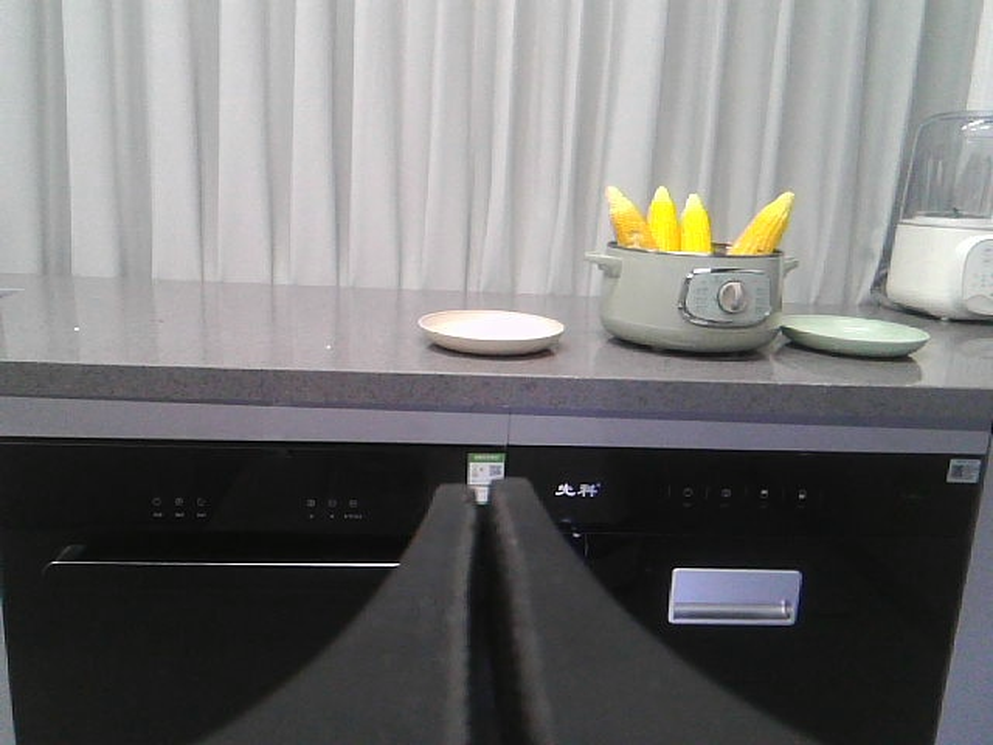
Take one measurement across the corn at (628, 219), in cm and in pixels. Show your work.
Physical size ≈ 8.3 cm
Edges: (617, 189), (638, 247)
Size in the image = √((638 − 617)² + (247 − 189)²) = 62 px
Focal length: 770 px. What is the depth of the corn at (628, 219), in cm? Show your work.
Depth = focal length × physical size ÷ size in the image = 770 × 8.3 ÷ 62 = 103.1 cm
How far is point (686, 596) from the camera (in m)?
0.947
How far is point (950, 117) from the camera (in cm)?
135.5
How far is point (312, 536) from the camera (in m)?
0.903
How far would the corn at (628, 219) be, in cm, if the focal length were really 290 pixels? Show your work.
Depth = focal length × physical size ÷ size in the image = 290 × 8.3 ÷ 62 = 38.8 cm
